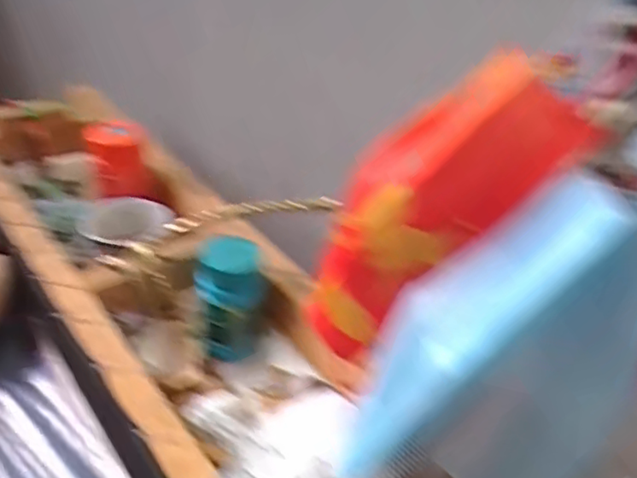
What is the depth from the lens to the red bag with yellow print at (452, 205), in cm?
27.9
